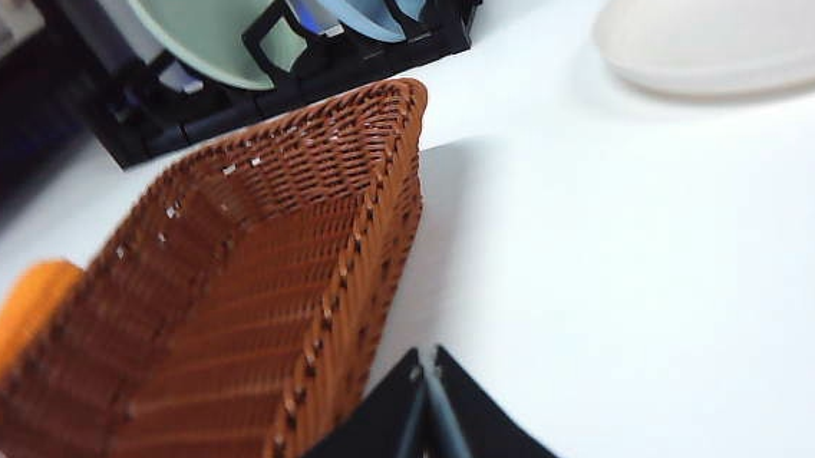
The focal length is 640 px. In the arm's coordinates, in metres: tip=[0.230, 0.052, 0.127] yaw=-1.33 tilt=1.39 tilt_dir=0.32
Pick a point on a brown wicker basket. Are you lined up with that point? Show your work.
Brown wicker basket: pixel (207, 349)
Where the gripper would land if lowered straight down: below the picture
Offset right in the picture ≈ -0.165 m
Offset up in the picture ≈ 0.170 m
Picture right, in the arm's axes = (cos(yaw), sin(yaw)) = (cos(-1.33), sin(-1.33)) = (0.238, -0.971)
Picture up, in the arm's axes = (-sin(yaw), cos(yaw)) = (0.971, 0.238)
Move = offset right · picture right + offset up · picture up = -0.165 · (0.238, -0.971) + 0.170 · (0.971, 0.238) = (0.126, 0.201) m
Goal = tip + move = (0.230, 0.052) + (0.126, 0.201) = (0.356, 0.253) m
Distance to move = √(0.126² + 0.201²) = 0.237 m
Lined up (within 0.02 m)? 0.237 ≥ 0.02, so no
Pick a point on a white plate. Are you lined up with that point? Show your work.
White plate: pixel (765, 5)
Where the gripper would land if lowered straight down: below the picture
Offset right in the picture ≈ 0.187 m
Offset up in the picture ≈ 0.320 m
Picture right, in the arm's axes = (cos(yaw), sin(yaw)) = (cos(-1.33), sin(-1.33)) = (0.238, -0.971)
Picture up, in the arm's axes = (-sin(yaw), cos(yaw)) = (0.971, 0.238)
Move = offset right · picture right + offset up · picture up = 0.187 · (0.238, -0.971) + 0.320 · (0.971, 0.238) = (0.355, -0.105) m
Goal = tip + move = (0.230, 0.052) + (0.355, -0.105) = (0.585, -0.053) m
Distance to move = √(0.355² + (-0.105)²) = 0.370 m
Lined up (within 0.02 m)? 0.370 ≥ 0.02, so no
